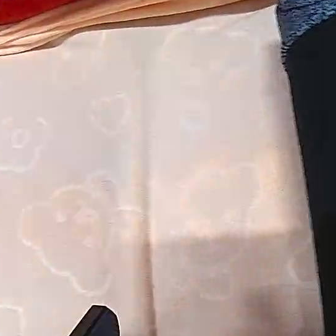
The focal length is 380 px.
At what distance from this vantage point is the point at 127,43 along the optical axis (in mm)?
266

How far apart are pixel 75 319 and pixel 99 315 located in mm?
117

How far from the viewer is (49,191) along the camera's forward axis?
0.784ft

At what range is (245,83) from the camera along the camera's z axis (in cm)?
23.0

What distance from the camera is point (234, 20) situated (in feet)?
0.809

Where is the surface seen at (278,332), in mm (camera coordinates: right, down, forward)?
(56, 87, 183)

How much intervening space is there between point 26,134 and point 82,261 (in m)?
0.098

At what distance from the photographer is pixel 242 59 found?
236mm

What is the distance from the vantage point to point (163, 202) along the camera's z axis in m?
0.225

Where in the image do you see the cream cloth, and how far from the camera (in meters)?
[32,186], 0.242 meters

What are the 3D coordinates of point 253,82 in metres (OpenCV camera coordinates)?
(0.051, -0.053, 0.228)

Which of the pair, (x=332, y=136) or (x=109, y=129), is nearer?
(x=332, y=136)

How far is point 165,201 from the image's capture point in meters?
0.225

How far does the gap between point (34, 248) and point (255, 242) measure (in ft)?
0.440

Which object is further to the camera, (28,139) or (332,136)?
(28,139)

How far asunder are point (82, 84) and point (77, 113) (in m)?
0.022

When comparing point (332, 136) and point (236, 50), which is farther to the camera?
point (236, 50)

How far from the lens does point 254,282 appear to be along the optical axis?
0.642 ft
